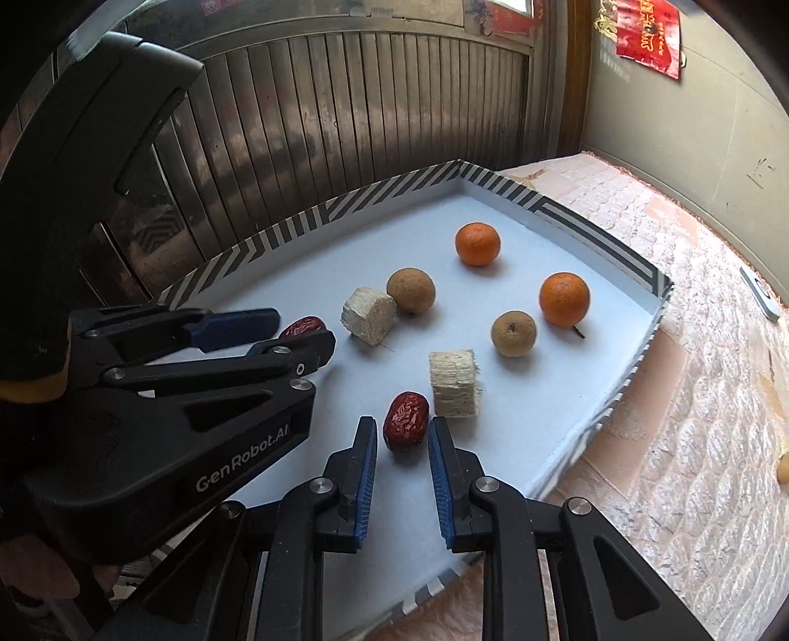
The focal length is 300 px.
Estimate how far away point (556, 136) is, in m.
0.501
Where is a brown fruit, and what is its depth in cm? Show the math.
Pixel: (513, 333)
Edges: (514, 310), (514, 358)
Span in the image = 358 - 310 = 48 px
True span ≈ 2.4 cm
Depth = focal length · true span / span in the image = 300 · 2.4 / 48 = 15.0 cm
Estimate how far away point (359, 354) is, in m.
0.166
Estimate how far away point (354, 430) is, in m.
0.140
